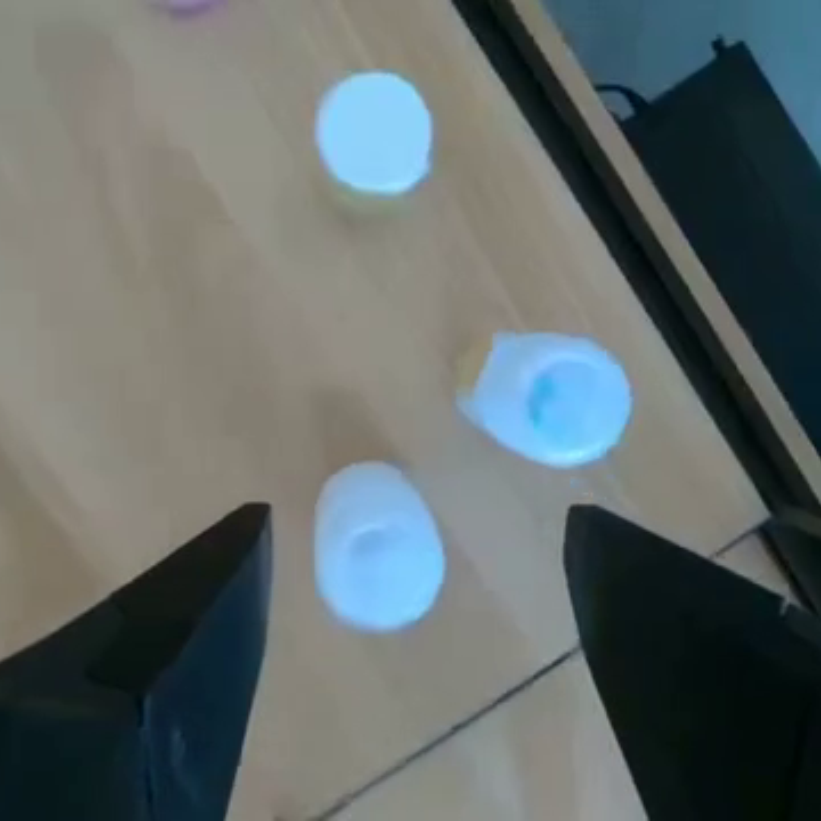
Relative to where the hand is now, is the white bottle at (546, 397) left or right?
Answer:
right
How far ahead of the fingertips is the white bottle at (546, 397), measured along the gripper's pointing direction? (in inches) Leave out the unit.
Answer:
2.8
